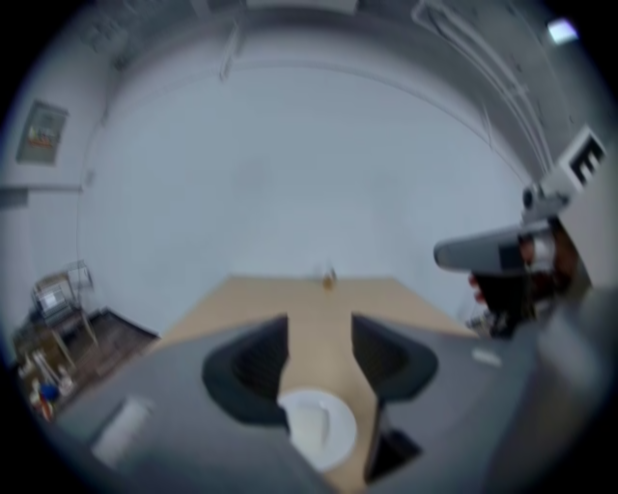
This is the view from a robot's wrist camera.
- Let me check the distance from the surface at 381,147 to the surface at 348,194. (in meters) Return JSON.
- {"answer_m": 0.354}
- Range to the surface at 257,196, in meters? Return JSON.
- {"answer_m": 0.681}
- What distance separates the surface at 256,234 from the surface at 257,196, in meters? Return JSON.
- {"answer_m": 0.196}
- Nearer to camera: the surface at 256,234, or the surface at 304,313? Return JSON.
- {"answer": "surface at 304,313"}
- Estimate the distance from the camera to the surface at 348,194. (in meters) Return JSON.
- {"answer_m": 0.719}
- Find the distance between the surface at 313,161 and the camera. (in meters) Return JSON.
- {"answer_m": 0.672}
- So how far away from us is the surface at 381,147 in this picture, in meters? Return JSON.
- {"answer_m": 0.678}
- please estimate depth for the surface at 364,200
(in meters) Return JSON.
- {"answer_m": 0.731}
